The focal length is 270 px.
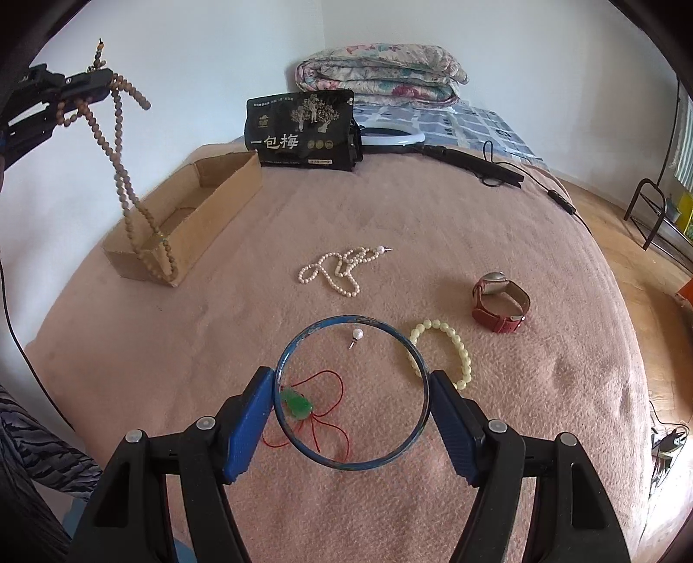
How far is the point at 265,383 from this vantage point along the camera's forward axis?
100 mm

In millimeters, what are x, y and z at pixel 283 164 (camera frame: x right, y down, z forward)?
(-129, -273, 473)

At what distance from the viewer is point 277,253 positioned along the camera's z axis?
0.968 feet

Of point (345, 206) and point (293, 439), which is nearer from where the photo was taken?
point (293, 439)

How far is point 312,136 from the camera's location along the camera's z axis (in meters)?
0.41

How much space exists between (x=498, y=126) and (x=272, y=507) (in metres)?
1.32

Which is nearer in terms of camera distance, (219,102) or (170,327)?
(170,327)

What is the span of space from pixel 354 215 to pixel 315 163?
0.18 m

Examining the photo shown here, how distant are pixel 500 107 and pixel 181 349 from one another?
1800 millimetres

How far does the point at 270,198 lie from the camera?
38.3 cm

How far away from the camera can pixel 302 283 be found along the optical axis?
0.867 ft

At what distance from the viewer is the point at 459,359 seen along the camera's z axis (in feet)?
0.67

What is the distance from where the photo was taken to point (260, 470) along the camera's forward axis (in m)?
0.16

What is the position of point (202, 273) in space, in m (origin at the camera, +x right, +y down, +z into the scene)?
(-0.176, -0.032, 0.285)

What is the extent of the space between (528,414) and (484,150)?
64.8 cm

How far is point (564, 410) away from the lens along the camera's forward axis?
0.521ft

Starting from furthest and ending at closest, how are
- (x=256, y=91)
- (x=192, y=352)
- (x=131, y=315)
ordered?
(x=256, y=91) → (x=131, y=315) → (x=192, y=352)
